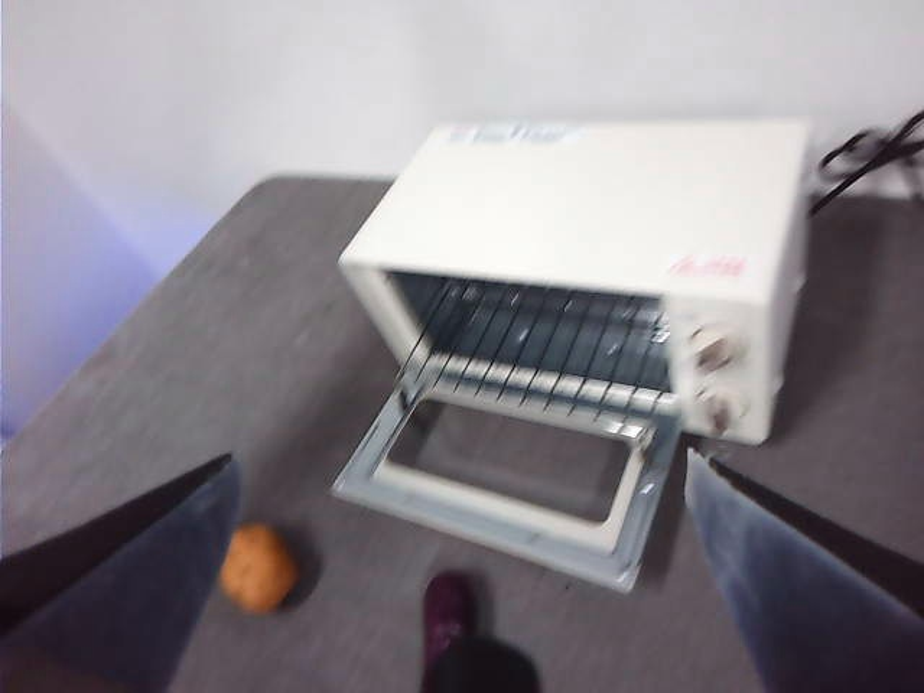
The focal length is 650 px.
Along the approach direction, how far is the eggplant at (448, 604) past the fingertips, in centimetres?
about 29.5cm

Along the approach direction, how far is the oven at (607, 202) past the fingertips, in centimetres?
about 41.6cm

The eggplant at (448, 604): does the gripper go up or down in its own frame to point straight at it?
down

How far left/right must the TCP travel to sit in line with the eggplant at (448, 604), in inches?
left by 0.8in

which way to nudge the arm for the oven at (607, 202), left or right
right

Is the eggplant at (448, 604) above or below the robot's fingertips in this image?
below

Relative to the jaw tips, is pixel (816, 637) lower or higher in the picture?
lower

